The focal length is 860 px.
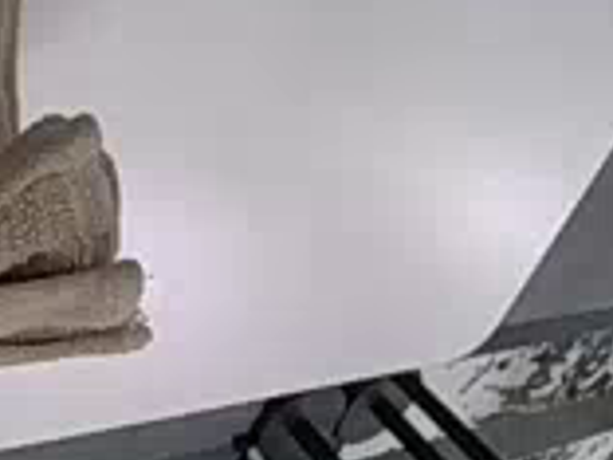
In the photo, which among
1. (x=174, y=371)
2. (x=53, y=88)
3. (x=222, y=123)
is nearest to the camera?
(x=53, y=88)

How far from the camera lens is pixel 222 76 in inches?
16.53

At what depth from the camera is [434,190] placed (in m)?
0.58

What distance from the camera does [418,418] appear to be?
9.497 ft

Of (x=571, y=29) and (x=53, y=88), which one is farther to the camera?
(x=571, y=29)

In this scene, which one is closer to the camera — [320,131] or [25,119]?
[25,119]

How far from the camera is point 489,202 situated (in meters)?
0.63

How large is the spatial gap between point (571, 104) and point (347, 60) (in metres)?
0.22

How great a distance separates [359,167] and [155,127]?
15.2cm

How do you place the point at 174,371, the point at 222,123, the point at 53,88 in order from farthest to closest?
the point at 174,371 > the point at 222,123 > the point at 53,88

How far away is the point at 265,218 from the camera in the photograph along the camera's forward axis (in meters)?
0.50

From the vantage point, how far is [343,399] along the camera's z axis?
2.49 m

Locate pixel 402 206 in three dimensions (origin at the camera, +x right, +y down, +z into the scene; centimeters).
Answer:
(5.8, -1.4, 57.4)

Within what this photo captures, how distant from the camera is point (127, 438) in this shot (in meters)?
1.97

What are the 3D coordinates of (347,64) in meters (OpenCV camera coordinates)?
(0.019, -0.085, 0.469)

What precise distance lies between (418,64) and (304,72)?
0.08m

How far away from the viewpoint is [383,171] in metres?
0.54

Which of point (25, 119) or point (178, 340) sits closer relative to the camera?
point (25, 119)

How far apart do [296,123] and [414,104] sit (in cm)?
8.5

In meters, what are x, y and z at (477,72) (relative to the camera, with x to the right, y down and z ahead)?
(0.097, -0.091, 0.542)

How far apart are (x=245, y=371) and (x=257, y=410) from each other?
67.83 inches

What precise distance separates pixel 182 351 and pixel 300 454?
206.6 centimetres

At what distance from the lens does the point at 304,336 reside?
1.939 feet
